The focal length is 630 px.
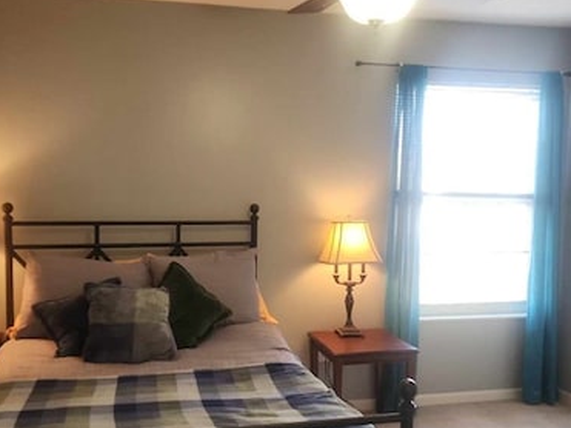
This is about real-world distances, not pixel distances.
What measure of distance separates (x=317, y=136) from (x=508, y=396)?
2200 mm

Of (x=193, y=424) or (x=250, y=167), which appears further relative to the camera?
(x=250, y=167)

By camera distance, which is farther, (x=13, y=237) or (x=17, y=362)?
(x=13, y=237)

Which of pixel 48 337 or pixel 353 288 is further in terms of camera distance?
pixel 353 288

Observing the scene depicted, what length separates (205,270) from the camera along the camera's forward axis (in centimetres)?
339

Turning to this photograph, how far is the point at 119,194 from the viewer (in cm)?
361

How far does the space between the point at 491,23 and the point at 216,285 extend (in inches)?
97.6

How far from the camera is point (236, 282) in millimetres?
3398

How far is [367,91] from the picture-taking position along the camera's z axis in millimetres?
3998

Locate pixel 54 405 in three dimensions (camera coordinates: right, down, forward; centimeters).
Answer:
(-80, 67, 214)

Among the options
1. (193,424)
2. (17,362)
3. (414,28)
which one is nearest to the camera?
(193,424)

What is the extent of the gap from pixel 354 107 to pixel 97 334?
6.99ft

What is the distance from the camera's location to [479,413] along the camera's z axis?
405 centimetres

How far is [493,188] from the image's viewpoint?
168 inches

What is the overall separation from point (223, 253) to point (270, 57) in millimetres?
1217

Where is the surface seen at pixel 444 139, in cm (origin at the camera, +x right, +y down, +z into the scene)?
(103, -48, 418)

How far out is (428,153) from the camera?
415 cm

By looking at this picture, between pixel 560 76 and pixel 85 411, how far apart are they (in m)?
3.64

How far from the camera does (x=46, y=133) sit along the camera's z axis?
3.50 metres

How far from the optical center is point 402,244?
4.00 meters

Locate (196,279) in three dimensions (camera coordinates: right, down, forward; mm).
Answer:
(-477, 349, 3327)

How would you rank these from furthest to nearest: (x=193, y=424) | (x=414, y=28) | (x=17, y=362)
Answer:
1. (x=414, y=28)
2. (x=17, y=362)
3. (x=193, y=424)

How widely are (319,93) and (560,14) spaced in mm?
1558
